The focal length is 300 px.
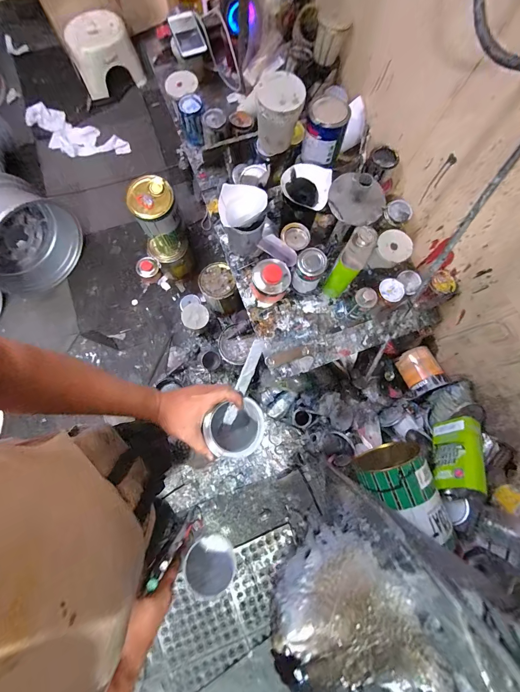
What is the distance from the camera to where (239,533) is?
1.21 meters

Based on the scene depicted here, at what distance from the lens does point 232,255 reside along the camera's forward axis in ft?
2.81

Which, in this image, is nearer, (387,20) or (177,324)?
(387,20)

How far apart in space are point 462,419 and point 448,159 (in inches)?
24.27

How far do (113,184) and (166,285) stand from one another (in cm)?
65.4

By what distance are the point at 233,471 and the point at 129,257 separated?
1.10 m

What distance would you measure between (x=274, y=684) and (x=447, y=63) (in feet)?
6.11

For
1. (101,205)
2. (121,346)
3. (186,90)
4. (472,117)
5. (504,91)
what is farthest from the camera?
(101,205)

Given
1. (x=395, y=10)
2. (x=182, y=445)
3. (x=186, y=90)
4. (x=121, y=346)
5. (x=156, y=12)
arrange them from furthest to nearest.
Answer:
(x=156, y=12)
(x=121, y=346)
(x=182, y=445)
(x=186, y=90)
(x=395, y=10)

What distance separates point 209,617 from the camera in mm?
1134

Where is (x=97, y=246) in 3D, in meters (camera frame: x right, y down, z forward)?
(-0.777, -0.475, 1.425)

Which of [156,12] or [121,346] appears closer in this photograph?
[121,346]

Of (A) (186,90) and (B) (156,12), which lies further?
(B) (156,12)

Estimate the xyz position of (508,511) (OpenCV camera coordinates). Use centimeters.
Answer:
(61.4, 41.1, 73.8)

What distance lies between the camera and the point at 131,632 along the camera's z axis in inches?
16.31

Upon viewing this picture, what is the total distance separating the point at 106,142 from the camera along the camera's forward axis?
156.2cm

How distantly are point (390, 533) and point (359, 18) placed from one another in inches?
46.15

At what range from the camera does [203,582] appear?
466 millimetres

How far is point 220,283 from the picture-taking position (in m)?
1.22

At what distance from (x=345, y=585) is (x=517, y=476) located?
67.2 centimetres

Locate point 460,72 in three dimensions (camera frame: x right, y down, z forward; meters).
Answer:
(0.395, -0.540, 0.589)

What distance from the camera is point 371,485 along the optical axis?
67.4 cm

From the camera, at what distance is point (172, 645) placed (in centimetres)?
112.3
